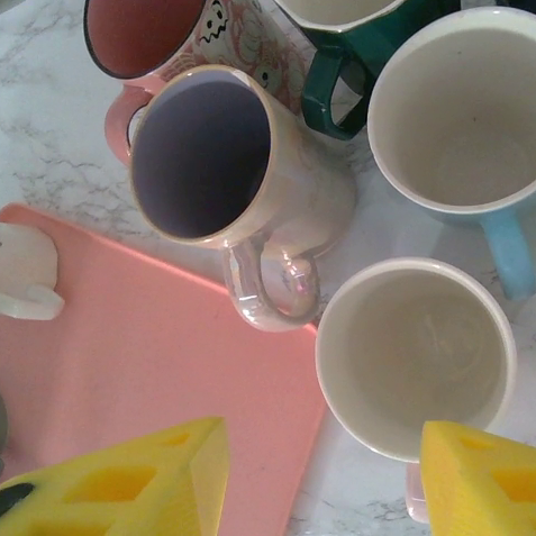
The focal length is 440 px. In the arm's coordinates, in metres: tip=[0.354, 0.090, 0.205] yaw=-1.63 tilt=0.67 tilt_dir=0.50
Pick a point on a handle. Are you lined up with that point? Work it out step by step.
Handle: at (503, 232)
Where the gripper would land if lowered straight down: (445, 367)
Offset right in the picture ≈ 0.036 m
Offset up in the picture ≈ 0.061 m
Picture right, in the arm's axes = (cos(yaw), sin(yaw)) = (cos(-1.63), sin(-1.63)) = (-0.059, -0.998)
Picture up, in the arm's axes = (-sin(yaw), cos(yaw)) = (0.998, -0.059)
Move = offset right * picture right + offset up * picture up = 0.036 * (-0.059, -0.998) + 0.061 * (0.998, -0.059) = (0.059, -0.040) m
Goal = tip + move = (0.354, 0.090) + (0.059, -0.040) = (0.413, 0.050) m
Length of the move = sqrt(0.059^2 + (-0.040)^2) = 0.071 m
Lined up (within 0.02 m)? 0.071 >= 0.02, so no
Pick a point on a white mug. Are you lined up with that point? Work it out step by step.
White mug: at (416, 347)
Where the gripper would land if lowered straight down: (445, 367)
Offset right in the picture ≈ -0.018 m
Offset up in the picture ≈ 0.011 m
Picture right, in the arm's axes = (cos(yaw), sin(yaw)) = (cos(-1.63), sin(-1.63)) = (-0.059, -0.998)
Picture up, in the arm's axes = (-sin(yaw), cos(yaw)) = (0.998, -0.059)
Move = offset right * picture right + offset up * picture up = -0.018 * (-0.059, -0.998) + 0.011 * (0.998, -0.059) = (0.012, 0.017) m
Goal = tip + move = (0.354, 0.090) + (0.012, 0.017) = (0.366, 0.107) m
Length of the move = sqrt(0.012^2 + 0.017^2) = 0.021 m
Lined up (within 0.02 m)? 0.021 >= 0.02, so no
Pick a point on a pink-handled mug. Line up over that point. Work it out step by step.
Pink-handled mug: at (144, 41)
Where the gripper would land if lowered straight down: (445, 367)
Offset right in the picture ≈ -0.158 m
Offset up in the picture ≈ 0.194 m
Picture right, in the arm's axes = (cos(yaw), sin(yaw)) = (cos(-1.63), sin(-1.63)) = (-0.059, -0.998)
Picture up, in the arm's axes = (-sin(yaw), cos(yaw)) = (0.998, -0.059)
Move = offset right * picture right + offset up * picture up = -0.158 * (-0.059, -0.998) + 0.194 * (0.998, -0.059) = (0.203, 0.146) m
Goal = tip + move = (0.354, 0.090) + (0.203, 0.146) = (0.557, 0.236) m
Length of the move = sqrt(0.203^2 + 0.146^2) = 0.250 m
Already lined up (within 0.02 m)? 0.250 >= 0.02, so no
